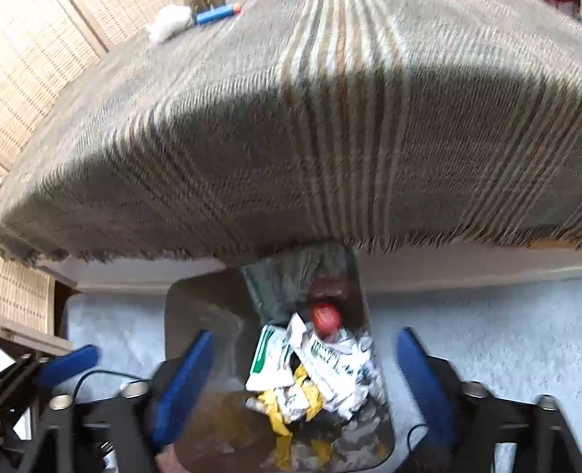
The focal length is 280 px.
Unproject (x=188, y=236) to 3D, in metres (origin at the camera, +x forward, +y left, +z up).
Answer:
(0.256, 0.097, 0.001)

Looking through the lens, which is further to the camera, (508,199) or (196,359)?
(508,199)

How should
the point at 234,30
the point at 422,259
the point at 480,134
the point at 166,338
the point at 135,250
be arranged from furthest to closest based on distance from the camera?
the point at 422,259, the point at 135,250, the point at 166,338, the point at 234,30, the point at 480,134

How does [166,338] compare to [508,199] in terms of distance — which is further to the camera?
[166,338]

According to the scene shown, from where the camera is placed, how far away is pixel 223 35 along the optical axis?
183 mm

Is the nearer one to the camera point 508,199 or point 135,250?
point 508,199

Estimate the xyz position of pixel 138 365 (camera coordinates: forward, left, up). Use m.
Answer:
(0.501, 0.334, -0.270)

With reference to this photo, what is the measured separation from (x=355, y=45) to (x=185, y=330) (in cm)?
26.0

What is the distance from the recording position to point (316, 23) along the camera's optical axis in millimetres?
143

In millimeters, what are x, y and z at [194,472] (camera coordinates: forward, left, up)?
(177, 90, -208)

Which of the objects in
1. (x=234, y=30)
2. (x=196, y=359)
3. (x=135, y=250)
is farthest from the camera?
(x=135, y=250)

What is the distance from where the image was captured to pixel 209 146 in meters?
0.152

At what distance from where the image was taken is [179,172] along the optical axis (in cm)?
17.2

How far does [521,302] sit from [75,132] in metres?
0.650

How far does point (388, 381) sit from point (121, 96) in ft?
1.579

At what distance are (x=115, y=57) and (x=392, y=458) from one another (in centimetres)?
83.4

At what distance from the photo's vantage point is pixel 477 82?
3.77 inches

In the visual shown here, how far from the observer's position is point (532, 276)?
353 mm

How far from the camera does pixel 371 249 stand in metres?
0.245

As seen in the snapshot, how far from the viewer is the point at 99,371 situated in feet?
1.693

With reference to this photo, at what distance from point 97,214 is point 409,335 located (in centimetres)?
26.7

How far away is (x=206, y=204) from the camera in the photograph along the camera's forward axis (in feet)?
0.674

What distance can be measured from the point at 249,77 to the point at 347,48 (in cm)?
5.0
